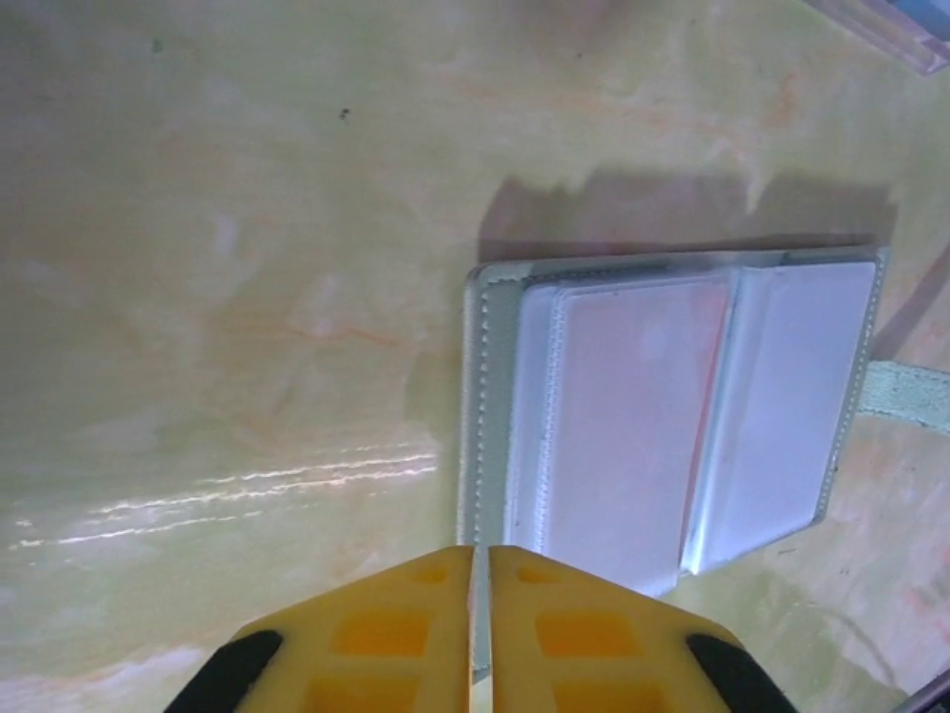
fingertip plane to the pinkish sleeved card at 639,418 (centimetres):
4.8
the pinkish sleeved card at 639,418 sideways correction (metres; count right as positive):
0.038
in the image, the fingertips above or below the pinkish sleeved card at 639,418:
below
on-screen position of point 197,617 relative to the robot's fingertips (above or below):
below
